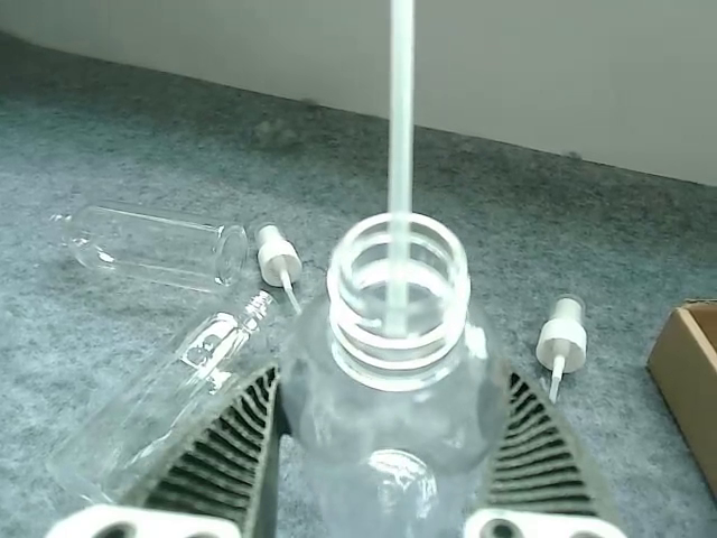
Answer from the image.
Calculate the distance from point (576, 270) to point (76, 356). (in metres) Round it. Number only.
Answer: 0.29
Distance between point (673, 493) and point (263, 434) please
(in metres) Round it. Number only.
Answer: 0.19
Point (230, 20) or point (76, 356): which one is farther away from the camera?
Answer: point (230, 20)
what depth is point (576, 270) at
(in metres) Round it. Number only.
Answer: 0.32
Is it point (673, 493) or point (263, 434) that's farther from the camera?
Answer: point (673, 493)
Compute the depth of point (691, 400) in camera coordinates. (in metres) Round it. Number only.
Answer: 0.22
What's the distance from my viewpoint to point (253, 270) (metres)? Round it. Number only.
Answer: 0.31
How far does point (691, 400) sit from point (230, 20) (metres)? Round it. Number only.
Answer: 0.47
